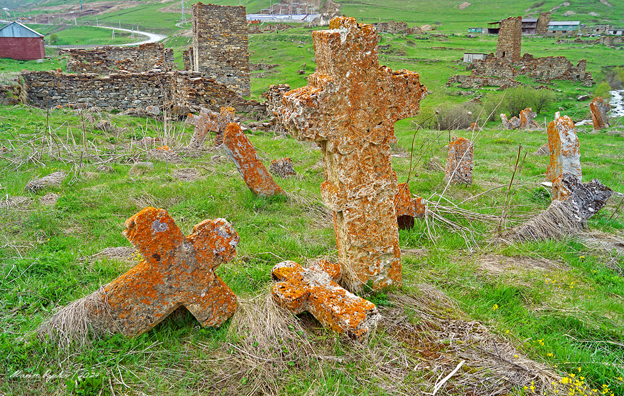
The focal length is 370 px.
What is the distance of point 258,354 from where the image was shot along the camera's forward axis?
117 inches

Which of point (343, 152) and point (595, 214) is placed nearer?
point (343, 152)

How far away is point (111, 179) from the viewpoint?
7.30 meters

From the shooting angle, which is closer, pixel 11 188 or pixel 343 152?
pixel 343 152

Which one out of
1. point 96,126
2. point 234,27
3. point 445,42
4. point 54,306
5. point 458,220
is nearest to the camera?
point 54,306

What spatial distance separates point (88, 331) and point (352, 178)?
2.59m

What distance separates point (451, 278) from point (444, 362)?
1.40 meters

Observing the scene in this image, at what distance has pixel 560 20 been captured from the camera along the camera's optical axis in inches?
2911

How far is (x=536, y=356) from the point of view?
3.08m

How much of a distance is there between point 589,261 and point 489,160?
231 inches

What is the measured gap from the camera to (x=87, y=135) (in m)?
10.2

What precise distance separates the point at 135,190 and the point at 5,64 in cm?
2439

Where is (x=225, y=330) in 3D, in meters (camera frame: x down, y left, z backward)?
(1.16, 0.76, -3.25)

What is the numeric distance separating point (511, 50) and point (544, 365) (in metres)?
39.0

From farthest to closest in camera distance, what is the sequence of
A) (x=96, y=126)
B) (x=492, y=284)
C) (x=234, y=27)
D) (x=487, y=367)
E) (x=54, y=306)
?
1. (x=234, y=27)
2. (x=96, y=126)
3. (x=492, y=284)
4. (x=54, y=306)
5. (x=487, y=367)

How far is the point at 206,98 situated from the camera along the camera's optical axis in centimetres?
1611

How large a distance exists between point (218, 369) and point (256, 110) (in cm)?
1513

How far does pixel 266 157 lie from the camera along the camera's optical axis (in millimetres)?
9539

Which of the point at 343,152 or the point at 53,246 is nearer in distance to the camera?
the point at 343,152

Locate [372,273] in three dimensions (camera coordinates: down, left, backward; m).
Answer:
(0.78, -0.62, -3.83)

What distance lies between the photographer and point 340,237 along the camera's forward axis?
391cm

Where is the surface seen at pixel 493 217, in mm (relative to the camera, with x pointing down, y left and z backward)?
(302, -2782, -5684)

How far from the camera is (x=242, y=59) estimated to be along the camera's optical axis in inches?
781
